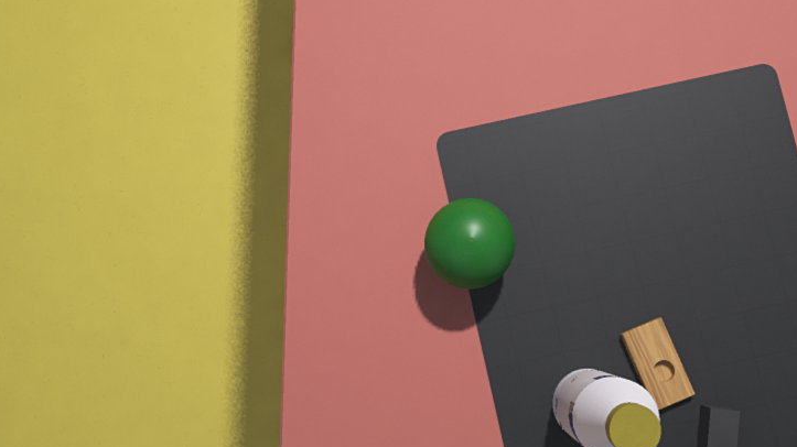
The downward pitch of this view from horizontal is 84 degrees.
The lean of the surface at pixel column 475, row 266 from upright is 54 degrees.
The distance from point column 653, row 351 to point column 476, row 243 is 166mm.
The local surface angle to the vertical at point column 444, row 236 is 55 degrees.
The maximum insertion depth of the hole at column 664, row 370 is 6mm.
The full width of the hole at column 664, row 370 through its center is 16mm.
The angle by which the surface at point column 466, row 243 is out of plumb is 82 degrees.
